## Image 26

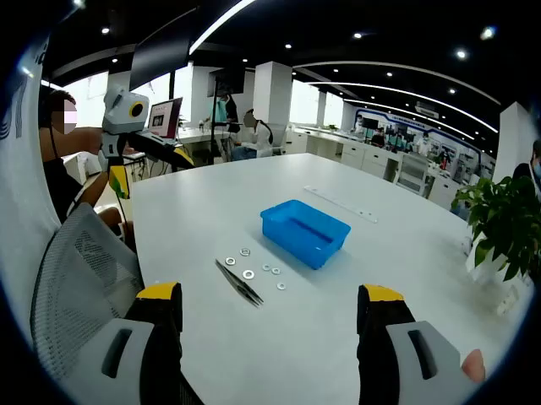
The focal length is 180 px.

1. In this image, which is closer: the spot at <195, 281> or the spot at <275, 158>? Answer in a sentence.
The spot at <195, 281> is nearer the lens.
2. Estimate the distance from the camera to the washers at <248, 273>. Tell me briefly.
29.9 centimeters from the camera.
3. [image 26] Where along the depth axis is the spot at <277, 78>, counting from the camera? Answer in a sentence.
The spot at <277, 78> sits about 355.8 centimeters away.
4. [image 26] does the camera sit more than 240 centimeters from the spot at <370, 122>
yep
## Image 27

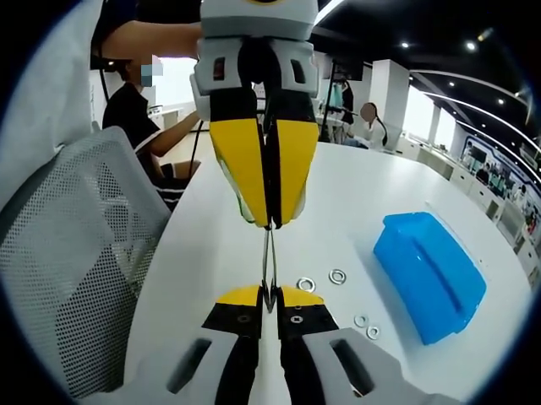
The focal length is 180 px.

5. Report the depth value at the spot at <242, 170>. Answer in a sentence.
Its depth is about 7.1 centimeters.
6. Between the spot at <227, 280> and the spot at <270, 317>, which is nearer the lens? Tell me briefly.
The spot at <270, 317>, it seems.
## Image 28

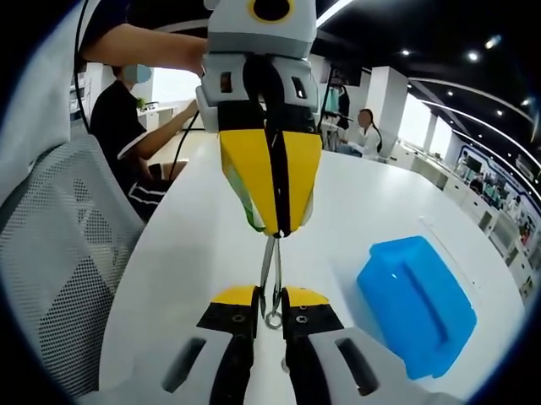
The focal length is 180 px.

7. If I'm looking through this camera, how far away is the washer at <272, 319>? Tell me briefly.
Around 14.1 centimeters.
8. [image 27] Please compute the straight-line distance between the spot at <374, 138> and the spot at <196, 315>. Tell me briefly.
Straight line: 240.6 centimeters.
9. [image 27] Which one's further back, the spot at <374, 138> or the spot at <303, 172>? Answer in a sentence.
My answer is the spot at <374, 138>.
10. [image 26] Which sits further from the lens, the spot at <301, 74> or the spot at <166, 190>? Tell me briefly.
Probably the spot at <301, 74>.
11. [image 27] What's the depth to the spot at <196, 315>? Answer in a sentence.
The depth is 12.5 centimeters.
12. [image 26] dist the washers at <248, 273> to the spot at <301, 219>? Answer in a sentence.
It comes to 21.0 centimeters.
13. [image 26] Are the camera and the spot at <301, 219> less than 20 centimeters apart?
nope
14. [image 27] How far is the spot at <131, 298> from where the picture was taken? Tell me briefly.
Roughly 13.4 centimeters.
